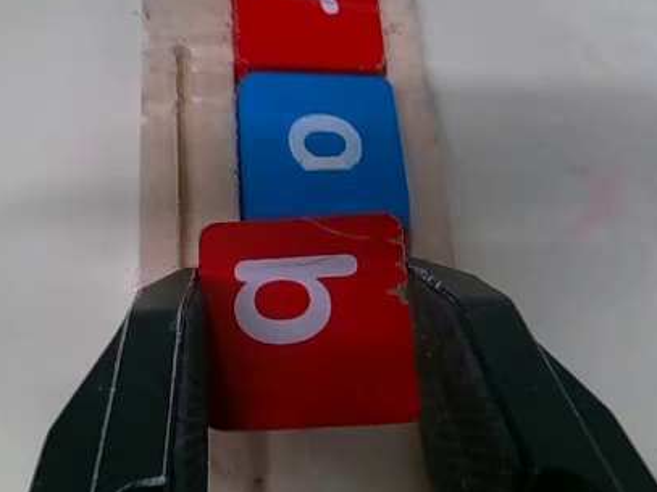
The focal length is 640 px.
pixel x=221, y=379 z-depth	0.091 m
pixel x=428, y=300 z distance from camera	0.088 m
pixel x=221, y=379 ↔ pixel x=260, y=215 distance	0.037 m
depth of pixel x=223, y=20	0.142 m
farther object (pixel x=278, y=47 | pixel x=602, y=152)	pixel x=602, y=152
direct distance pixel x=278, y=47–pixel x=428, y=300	0.072 m
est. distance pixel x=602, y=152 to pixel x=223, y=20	0.101 m
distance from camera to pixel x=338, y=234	0.099 m
